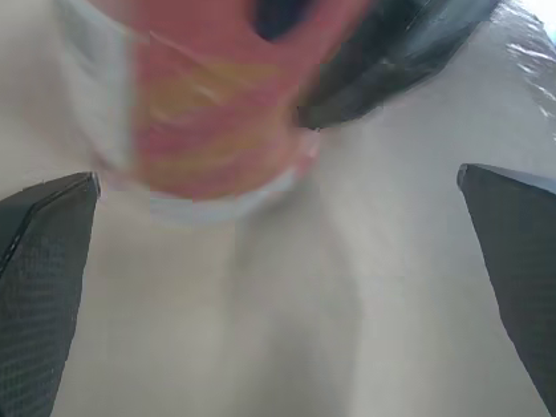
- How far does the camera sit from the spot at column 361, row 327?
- 5.5 inches
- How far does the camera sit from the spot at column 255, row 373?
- 4.8 inches
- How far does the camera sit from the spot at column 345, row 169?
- 7.0 inches
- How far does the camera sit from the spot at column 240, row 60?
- 3.3 inches
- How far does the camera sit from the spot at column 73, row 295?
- 3.3 inches
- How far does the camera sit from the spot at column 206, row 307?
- 5.1 inches
